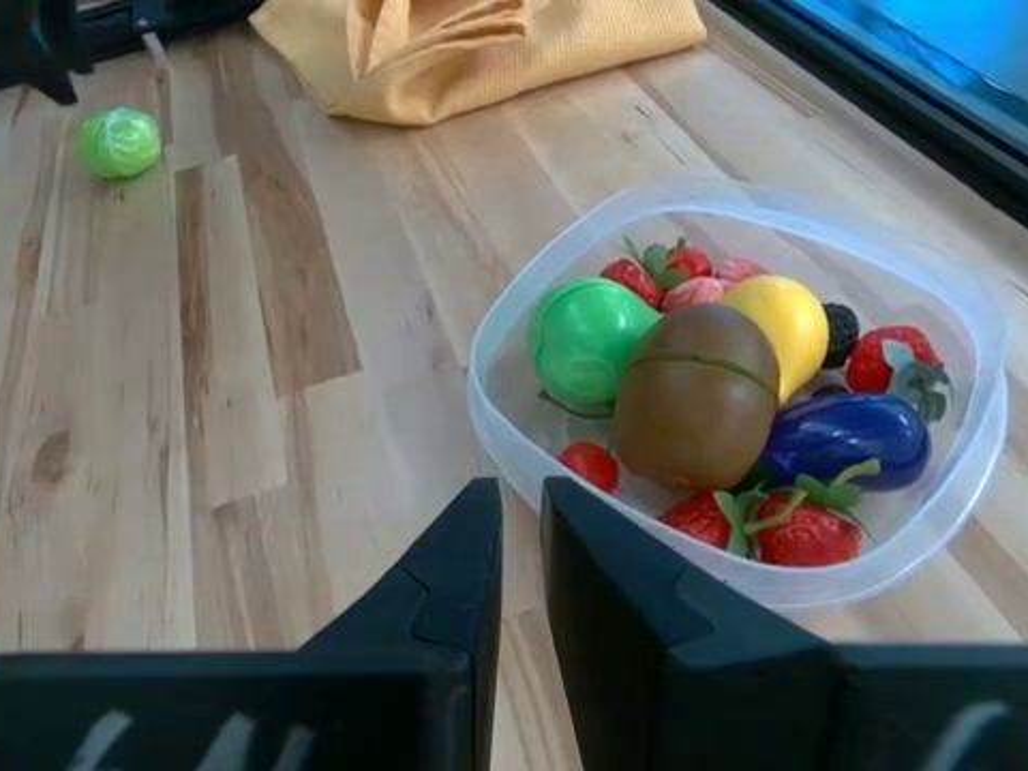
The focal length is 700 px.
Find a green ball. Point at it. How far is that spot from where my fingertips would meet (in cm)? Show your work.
Where the fingertips would meet: at (532, 511), depth ≈ 10.9 cm
Green ball: at (118, 135), depth ≈ 46.4 cm
Ahead = object depth - fingertip depth = 46.4 - 10.9 = 35.5 cm
Right of the fingertips ≈ -24.2 cm
Down from the fingertips ≈ -19.0 cm
Total distance = √(ahead² + right² + down²) = √(35.5² + (-24.2)² + (-19.0)²) = 47.0 cm
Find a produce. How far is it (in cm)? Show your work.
Location: (699, 397)
Edge pixels: (669, 487), (728, 309)
Size in the image = √((728 - 669)² + (487 - 309)²) = 188 px
True size ≈ 6.2 cm
Distance = focal length · true size / size in the image = 700 · 6.2 / 188 = 23.1 cm
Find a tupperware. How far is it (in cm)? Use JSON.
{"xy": [866, 268], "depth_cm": 28.6}
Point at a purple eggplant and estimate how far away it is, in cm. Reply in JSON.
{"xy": [847, 429], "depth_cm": 23.6}
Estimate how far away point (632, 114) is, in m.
0.438
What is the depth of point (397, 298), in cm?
36.5
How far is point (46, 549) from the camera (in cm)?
30.0
